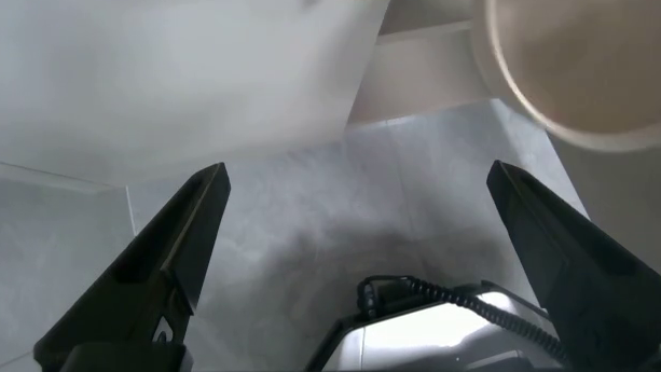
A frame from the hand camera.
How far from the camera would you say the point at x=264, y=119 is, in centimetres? 40.2
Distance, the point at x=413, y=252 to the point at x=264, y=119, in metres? 0.452
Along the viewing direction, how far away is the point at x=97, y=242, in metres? 0.545
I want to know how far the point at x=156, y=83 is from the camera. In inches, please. 10.2
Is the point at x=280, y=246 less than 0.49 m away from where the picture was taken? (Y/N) N
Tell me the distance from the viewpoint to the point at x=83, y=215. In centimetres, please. 51.9
